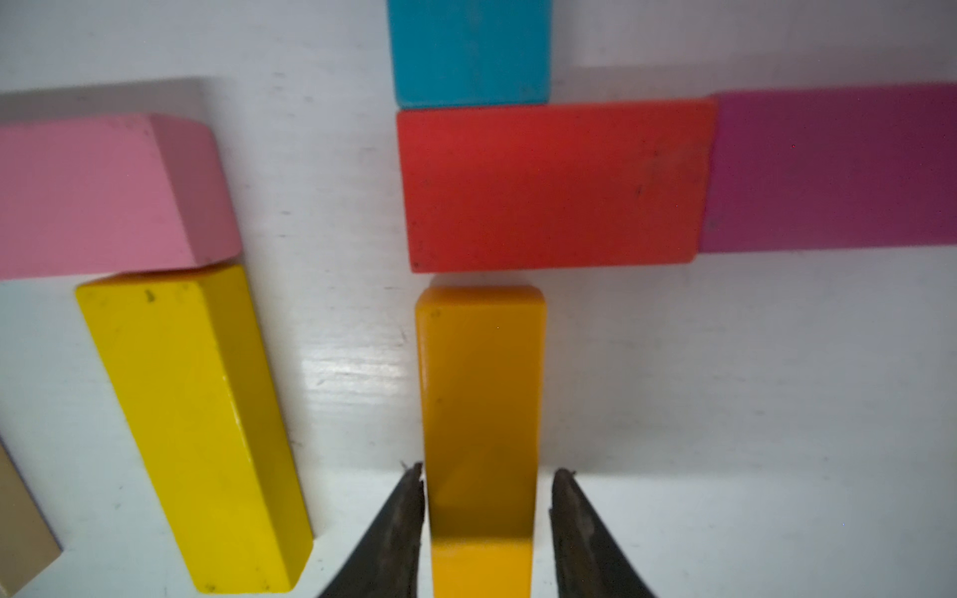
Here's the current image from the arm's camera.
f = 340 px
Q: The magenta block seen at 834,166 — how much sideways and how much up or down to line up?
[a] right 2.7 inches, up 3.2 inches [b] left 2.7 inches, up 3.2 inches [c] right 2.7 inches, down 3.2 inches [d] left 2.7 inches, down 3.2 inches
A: [a] right 2.7 inches, up 3.2 inches
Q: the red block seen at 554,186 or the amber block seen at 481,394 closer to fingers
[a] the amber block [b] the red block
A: [a] the amber block
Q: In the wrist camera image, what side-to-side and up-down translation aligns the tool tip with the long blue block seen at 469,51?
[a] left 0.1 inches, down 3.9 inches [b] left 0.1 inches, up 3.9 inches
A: [b] left 0.1 inches, up 3.9 inches
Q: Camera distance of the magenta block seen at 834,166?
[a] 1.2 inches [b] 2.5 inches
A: [b] 2.5 inches
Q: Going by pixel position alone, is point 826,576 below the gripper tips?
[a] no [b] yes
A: [b] yes
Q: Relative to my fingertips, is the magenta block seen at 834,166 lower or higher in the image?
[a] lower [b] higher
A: [b] higher
